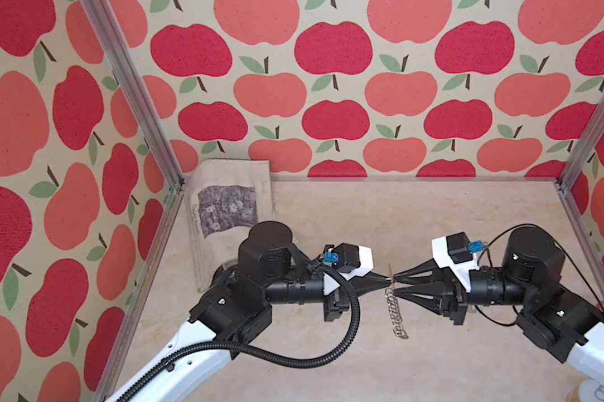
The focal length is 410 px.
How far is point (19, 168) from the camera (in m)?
0.68
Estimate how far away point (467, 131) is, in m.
1.16
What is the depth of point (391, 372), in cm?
87.0
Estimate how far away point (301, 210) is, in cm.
117.2
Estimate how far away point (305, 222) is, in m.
1.14
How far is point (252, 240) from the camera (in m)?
0.52
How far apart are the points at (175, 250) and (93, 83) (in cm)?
43.9
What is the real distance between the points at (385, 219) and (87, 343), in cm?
76.5
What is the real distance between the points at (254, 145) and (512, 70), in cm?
72.5
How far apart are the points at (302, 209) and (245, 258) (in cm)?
66.6
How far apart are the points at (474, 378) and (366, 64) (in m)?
0.77
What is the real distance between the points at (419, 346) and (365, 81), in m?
0.66
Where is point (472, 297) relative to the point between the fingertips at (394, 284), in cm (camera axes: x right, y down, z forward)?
10.7, 1.2, -3.7
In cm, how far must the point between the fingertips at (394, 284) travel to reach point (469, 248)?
14.2
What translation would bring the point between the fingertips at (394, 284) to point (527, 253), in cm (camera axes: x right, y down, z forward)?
15.9, -5.7, -10.1
